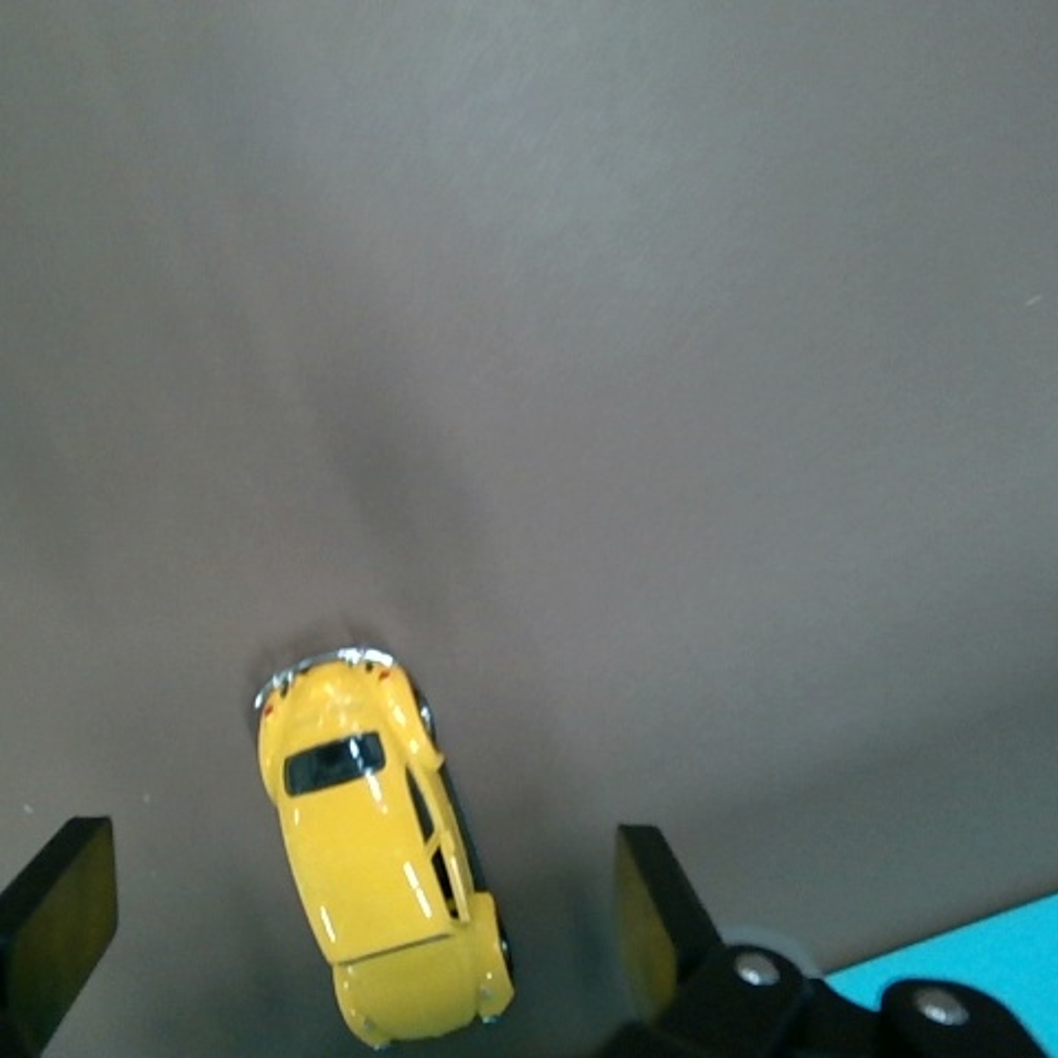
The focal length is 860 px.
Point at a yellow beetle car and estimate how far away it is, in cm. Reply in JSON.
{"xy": [402, 909], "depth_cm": 21.1}
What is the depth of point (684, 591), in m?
0.231
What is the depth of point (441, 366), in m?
0.230
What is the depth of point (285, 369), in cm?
23.2
